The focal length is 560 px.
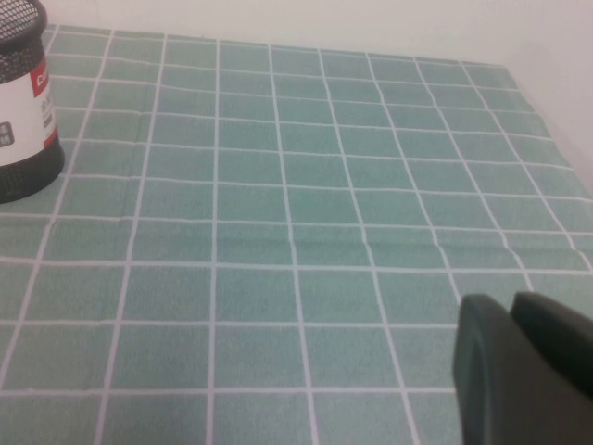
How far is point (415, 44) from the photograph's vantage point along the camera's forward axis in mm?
665

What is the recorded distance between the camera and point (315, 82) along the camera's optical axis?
0.602 meters

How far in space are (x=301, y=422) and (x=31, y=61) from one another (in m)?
0.274

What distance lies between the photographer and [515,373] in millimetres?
83

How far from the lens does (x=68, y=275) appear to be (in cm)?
35.3

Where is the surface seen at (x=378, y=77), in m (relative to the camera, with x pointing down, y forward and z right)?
(-0.172, 0.637, 0.102)

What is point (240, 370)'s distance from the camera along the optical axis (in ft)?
1.054

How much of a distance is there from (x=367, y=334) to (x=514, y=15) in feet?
1.584

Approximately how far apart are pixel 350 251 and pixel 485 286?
0.326ft

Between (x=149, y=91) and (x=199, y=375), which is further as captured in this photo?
(x=149, y=91)

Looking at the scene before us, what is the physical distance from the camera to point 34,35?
1.141 ft

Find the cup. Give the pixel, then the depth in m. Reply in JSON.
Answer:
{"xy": [19, 103], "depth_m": 0.360}

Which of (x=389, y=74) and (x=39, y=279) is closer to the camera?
(x=39, y=279)

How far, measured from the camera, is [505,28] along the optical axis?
2.174ft

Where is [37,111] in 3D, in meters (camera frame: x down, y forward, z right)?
(-0.078, 0.375, -0.168)

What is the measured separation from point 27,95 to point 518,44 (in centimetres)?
56.2

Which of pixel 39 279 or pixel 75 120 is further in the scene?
pixel 75 120

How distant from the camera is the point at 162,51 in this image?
595 millimetres
